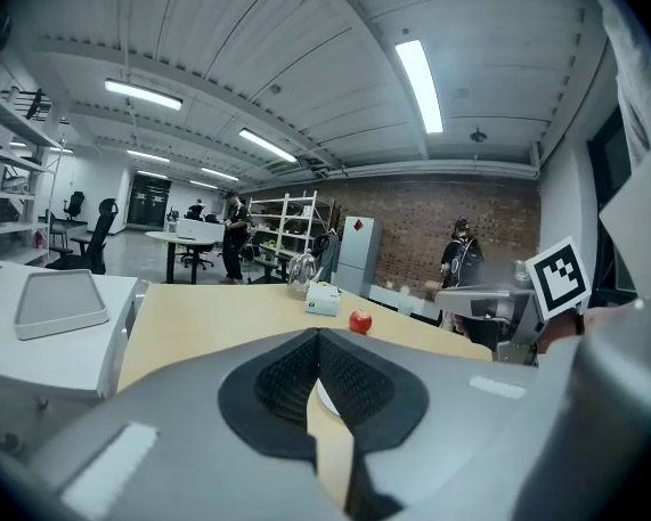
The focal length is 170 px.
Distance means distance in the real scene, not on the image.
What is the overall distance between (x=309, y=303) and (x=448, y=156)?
331.8 cm

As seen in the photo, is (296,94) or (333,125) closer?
(296,94)

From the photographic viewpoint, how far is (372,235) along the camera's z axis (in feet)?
9.006

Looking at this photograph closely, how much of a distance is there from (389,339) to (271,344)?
1.892 feet

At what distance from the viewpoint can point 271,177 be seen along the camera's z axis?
15.534 feet

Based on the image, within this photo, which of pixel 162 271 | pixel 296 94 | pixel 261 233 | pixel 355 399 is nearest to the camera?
pixel 355 399

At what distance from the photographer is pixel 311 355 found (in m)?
0.099

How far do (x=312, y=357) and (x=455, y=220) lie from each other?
3.210 meters

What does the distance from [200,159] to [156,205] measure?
95.92 inches

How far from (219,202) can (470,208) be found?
266.16 inches

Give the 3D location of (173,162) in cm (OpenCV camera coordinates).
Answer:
(-460.8, -293.8, 363.3)

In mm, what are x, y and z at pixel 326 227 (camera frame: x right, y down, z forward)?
(29, -733, 3744)

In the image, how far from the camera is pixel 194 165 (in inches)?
150.29

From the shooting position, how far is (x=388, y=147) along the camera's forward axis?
2563 mm

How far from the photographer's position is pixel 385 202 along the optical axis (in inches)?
121.75

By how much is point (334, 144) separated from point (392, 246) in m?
2.201

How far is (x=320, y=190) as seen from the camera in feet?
13.031

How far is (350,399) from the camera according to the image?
8.0 centimetres

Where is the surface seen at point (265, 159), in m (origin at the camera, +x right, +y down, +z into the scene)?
(-1.514, -2.564, 3.757)

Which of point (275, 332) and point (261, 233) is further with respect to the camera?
point (261, 233)

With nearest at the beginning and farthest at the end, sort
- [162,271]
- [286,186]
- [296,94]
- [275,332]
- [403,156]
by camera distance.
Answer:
[275,332], [296,94], [162,271], [403,156], [286,186]

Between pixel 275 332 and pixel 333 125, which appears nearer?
pixel 275 332

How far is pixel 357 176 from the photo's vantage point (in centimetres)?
325.3
